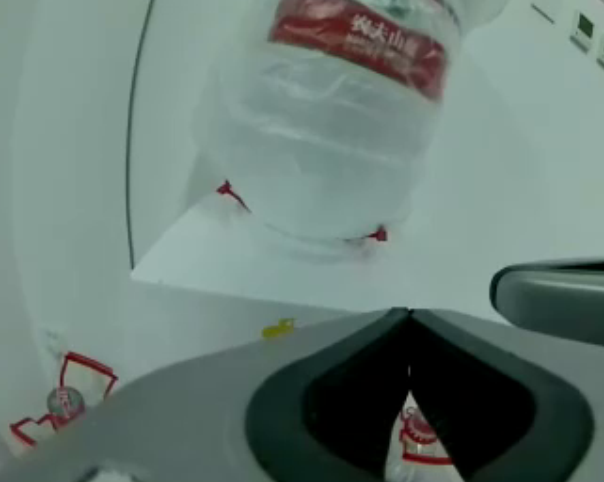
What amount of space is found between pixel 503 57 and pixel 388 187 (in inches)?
17.27

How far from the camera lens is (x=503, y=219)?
1.736 feet

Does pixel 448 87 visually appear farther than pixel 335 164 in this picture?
Yes

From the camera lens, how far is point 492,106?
0.429 meters

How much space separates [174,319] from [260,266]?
9.0cm

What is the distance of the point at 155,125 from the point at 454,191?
54.6cm

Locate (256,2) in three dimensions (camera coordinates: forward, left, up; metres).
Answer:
(0.228, 0.062, 0.224)

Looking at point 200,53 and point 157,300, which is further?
point 200,53

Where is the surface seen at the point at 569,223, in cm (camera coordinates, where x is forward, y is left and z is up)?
(54.9, -70.6, 1.2)

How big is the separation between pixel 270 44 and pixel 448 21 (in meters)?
0.172

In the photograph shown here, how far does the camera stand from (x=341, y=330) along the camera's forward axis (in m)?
0.096

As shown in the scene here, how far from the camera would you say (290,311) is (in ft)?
0.836

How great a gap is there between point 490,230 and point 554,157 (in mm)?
255

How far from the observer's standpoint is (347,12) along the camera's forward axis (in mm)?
183

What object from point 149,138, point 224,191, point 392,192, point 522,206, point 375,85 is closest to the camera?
point 375,85

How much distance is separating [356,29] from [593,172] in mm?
810

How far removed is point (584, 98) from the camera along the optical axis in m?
0.411

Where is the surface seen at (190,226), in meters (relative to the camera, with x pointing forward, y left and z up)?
(0.340, 0.127, 0.013)

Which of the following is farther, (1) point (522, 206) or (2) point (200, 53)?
(1) point (522, 206)

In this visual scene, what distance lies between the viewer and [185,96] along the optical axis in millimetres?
419

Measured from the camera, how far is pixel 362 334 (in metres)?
0.092

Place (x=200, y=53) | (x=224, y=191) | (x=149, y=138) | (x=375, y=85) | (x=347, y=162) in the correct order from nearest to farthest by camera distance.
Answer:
(x=375, y=85)
(x=347, y=162)
(x=224, y=191)
(x=200, y=53)
(x=149, y=138)

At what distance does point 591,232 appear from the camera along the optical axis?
0.571 meters
